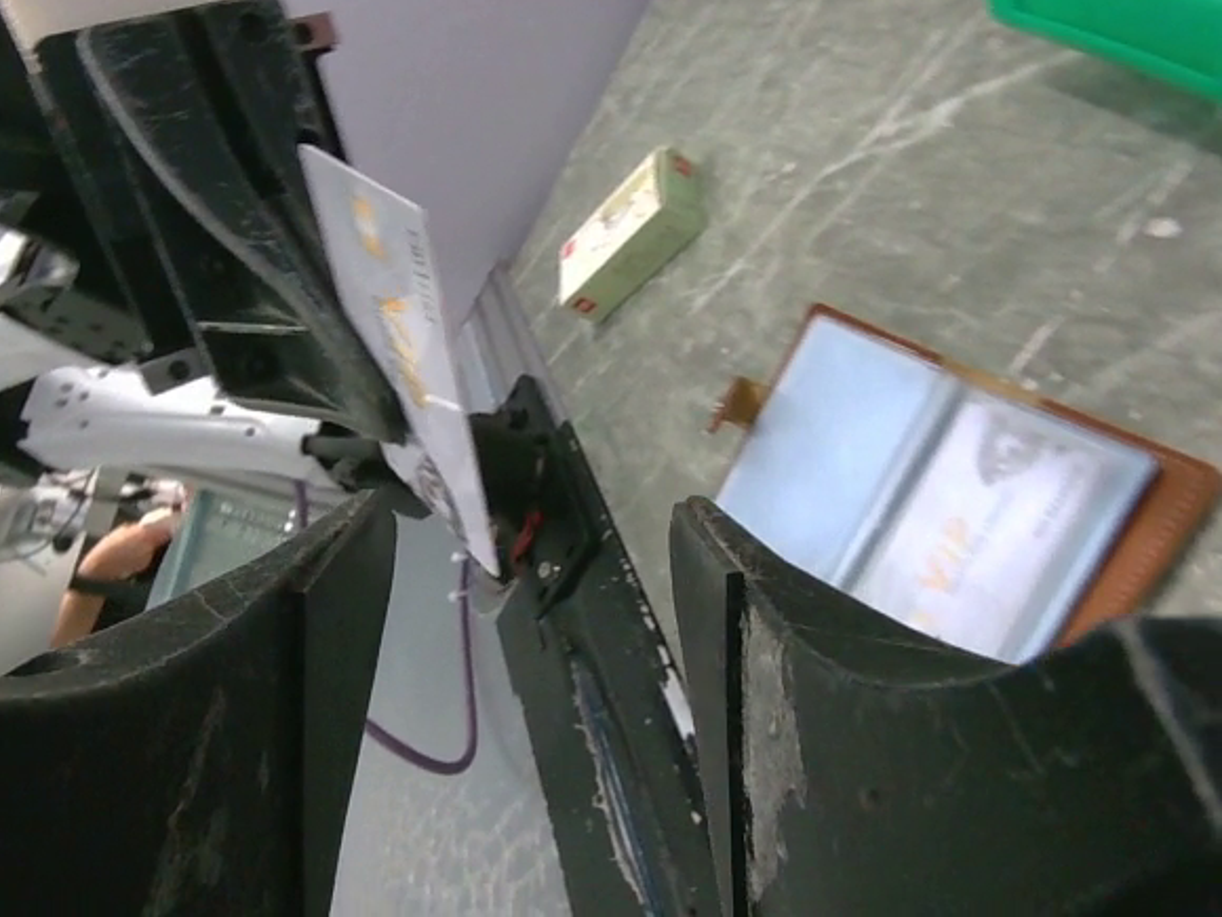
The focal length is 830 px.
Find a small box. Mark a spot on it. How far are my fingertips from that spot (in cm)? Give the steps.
Where the fingertips would meet: pixel (546, 499), depth: about 14.9 cm
Small box: pixel (654, 216), depth: about 48.3 cm
Ahead = object depth - fingertip depth = 48.3 - 14.9 = 33.4 cm
Right of the fingertips: about 5.6 cm
Down from the fingertips: about -12.7 cm
Straight-line distance = sqrt(ahead^2 + right^2 + down^2) = sqrt(33.4^2 + 5.6^2 + (-12.7)^2) = 36.2 cm
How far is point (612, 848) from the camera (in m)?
0.379
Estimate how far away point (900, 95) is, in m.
0.375
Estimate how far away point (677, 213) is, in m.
0.482
